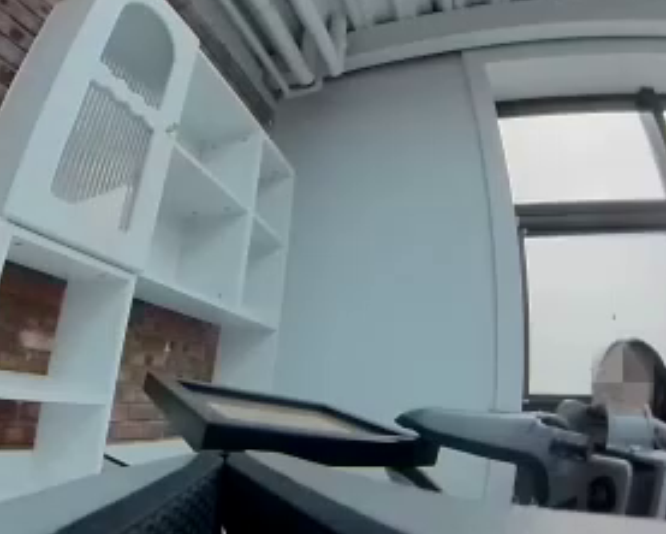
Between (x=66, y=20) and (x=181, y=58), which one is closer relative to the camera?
(x=66, y=20)

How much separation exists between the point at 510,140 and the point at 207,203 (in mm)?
1738

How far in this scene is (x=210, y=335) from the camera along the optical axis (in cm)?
135.8

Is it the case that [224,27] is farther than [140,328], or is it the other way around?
[224,27]

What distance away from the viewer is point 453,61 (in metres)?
1.795

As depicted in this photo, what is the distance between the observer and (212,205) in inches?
41.21

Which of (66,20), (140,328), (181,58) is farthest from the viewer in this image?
(140,328)

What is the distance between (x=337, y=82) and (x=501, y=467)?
75.65 inches

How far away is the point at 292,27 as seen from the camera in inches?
69.76

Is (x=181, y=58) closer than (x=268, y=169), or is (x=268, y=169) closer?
(x=181, y=58)

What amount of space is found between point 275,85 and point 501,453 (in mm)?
2133

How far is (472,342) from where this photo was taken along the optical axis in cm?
137.6

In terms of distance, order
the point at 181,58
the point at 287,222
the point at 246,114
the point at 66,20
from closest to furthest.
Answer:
the point at 66,20
the point at 181,58
the point at 246,114
the point at 287,222

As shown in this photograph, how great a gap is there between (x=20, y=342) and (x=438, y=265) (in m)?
1.438

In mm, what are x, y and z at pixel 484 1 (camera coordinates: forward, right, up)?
(1725, 874, 1372)

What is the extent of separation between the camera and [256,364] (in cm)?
124.2

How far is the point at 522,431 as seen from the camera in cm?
19.9

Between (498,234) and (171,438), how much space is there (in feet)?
4.806

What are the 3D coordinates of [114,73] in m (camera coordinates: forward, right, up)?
(0.597, -0.419, 0.408)

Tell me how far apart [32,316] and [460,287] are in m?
1.433

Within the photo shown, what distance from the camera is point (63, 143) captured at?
0.458 m

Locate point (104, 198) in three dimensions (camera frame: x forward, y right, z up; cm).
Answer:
(54.7, -39.4, 12.7)

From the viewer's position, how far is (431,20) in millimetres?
1762
